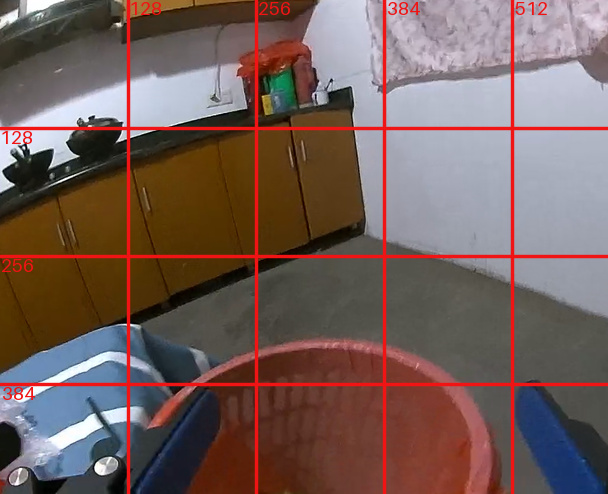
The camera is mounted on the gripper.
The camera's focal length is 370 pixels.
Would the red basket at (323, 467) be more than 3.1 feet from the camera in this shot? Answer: No
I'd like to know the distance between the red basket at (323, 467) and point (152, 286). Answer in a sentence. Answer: The distance from the red basket at (323, 467) to point (152, 286) is 4.7 feet.
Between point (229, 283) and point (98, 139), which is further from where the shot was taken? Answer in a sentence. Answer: Of point (98, 139) and point (229, 283), the more remote from the camera is point (229, 283).
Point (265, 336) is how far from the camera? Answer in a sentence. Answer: Along the camera's viewing axis, point (265, 336) is 4.3 feet out.
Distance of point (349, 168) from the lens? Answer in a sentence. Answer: The camera is separated from point (349, 168) by 6.5 feet.
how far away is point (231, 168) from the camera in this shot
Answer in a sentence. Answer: Measured from the camera, point (231, 168) is 5.5 feet away.
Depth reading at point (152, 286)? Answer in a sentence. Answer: From the lens, point (152, 286) is about 5.3 feet away.
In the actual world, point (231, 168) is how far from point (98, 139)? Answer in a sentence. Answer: The distance separating point (231, 168) and point (98, 139) is roughly 2.3 feet.
